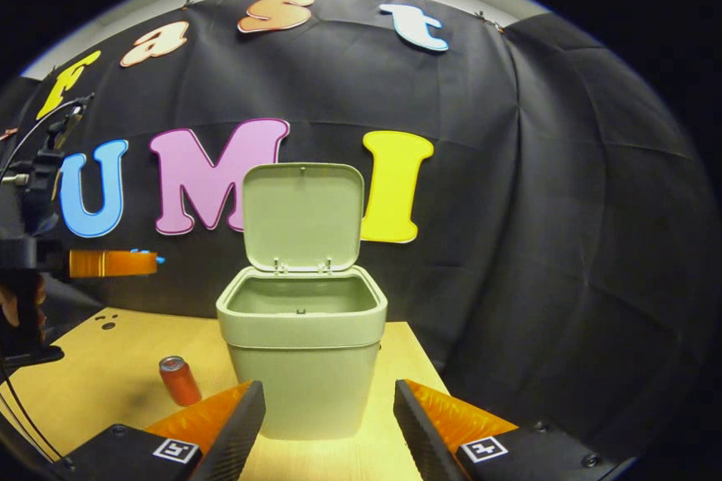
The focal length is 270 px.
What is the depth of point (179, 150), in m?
0.500
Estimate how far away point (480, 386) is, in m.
0.676
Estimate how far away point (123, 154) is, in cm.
47.6
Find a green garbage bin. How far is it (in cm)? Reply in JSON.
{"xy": [304, 303], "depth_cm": 49.9}
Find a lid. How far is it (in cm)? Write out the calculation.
Position in the image: (304, 196)
Edge pixels: (243, 217), (361, 217)
Span in the image = 361 - 243 = 118 px
True span ≈ 19.1 cm
Depth = focal length * true span / span in the image = 270 * 19.1 / 118 = 43.7 cm
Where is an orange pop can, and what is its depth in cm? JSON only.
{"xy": [174, 369], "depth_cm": 39.0}
